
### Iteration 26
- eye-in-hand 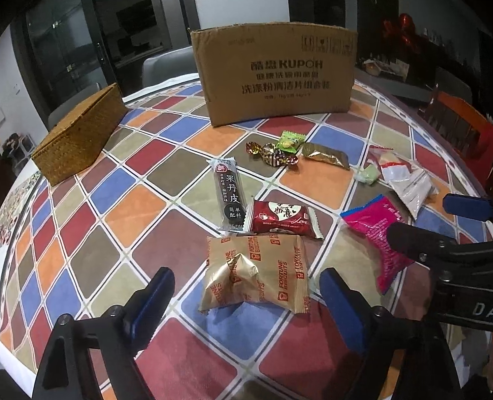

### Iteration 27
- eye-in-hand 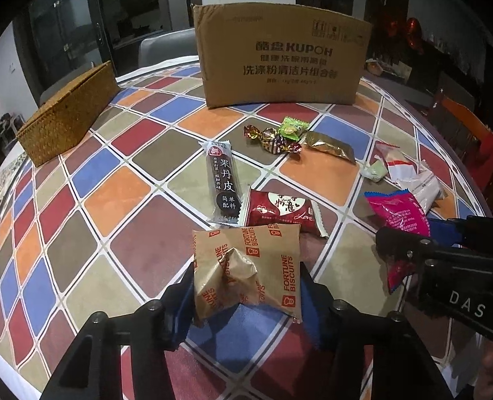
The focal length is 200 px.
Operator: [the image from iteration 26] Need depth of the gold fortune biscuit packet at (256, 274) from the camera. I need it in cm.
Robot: 11.3
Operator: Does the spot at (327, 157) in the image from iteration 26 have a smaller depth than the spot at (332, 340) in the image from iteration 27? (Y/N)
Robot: N.
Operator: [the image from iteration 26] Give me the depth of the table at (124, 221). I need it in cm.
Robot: 19.6
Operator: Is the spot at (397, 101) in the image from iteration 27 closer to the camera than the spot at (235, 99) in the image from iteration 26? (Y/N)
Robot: N.
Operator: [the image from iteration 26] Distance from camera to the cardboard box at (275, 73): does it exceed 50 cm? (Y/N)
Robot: N.
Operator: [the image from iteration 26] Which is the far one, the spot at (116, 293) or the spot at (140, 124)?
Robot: spot at (140, 124)
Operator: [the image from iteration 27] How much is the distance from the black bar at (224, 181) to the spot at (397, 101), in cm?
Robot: 43.9
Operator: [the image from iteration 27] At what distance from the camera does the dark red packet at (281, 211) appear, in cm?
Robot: 13.5
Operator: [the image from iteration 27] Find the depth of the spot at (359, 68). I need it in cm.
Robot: 21.5
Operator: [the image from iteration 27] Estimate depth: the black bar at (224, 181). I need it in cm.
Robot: 15.4
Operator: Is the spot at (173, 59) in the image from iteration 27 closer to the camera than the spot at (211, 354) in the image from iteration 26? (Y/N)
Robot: N.
